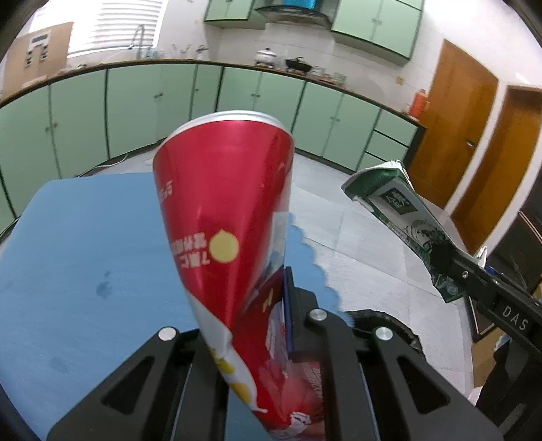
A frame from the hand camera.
Depth to the spot at (438, 159), please. (in m) -> Maybe 1.92 m.
Depth to the spot at (335, 83), please. (in m) -> Maybe 1.66 m.
Depth to the spot at (356, 132), please. (in m) -> Maybe 1.74 m.
Depth to the spot at (120, 118), please. (in m) -> Maybe 1.13 m.
